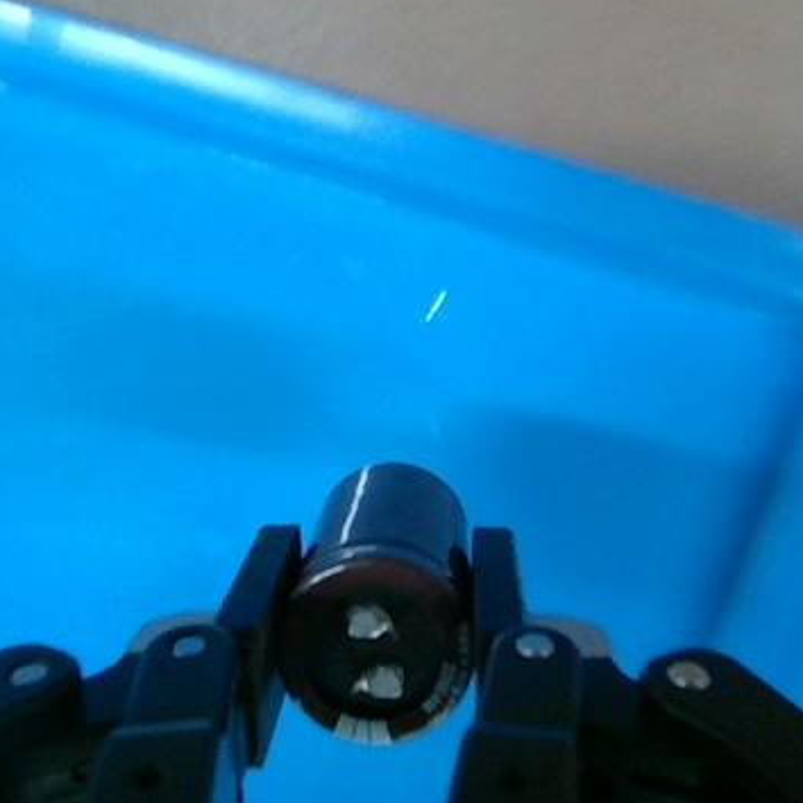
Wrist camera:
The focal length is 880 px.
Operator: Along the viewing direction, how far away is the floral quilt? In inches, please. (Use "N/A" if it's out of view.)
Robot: N/A
